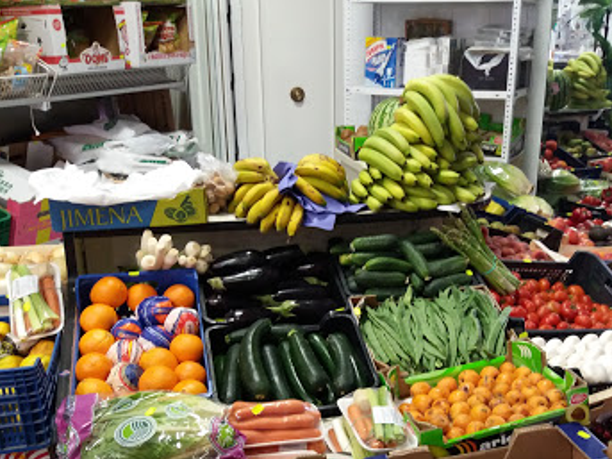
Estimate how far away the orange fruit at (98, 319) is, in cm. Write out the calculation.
Endpoints: (79, 317), (118, 317)
Actual size ≈ 13.1 cm
Apparent size = 118 - 79 = 39 px
Focal length ≈ 740 px
Distance from the camera = focal length * actual size / apparent size = 740 * 13.1 / 39 = 248.6 cm
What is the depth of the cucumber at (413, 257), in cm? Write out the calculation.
Endpoints: (402, 240), (430, 278)
Actual size ≈ 19.0 cm
Apparent size = sqrt((430 - 402)^2 + (278 - 240)^2) = 47 px
Distance from the camera = focal length * actual size / apparent size = 740 * 19.0 / 47 = 299.1 cm
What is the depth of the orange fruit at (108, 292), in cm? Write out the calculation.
Endpoints: (89, 292), (127, 292)
Actual size ≈ 13.5 cm
Apparent size = 127 - 89 = 38 px
Distance from the camera = focal length * actual size / apparent size = 740 * 13.5 / 38 = 262.9 cm
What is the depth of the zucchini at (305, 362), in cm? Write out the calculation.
Endpoints: (288, 332), (322, 392)
Actual size ≈ 23.0 cm
Apparent size = sqrt((322 - 288)^2 + (392 - 332)^2) = 69 px
Distance from the camera = focal length * actual size / apparent size = 740 * 23.0 / 69 = 246.7 cm
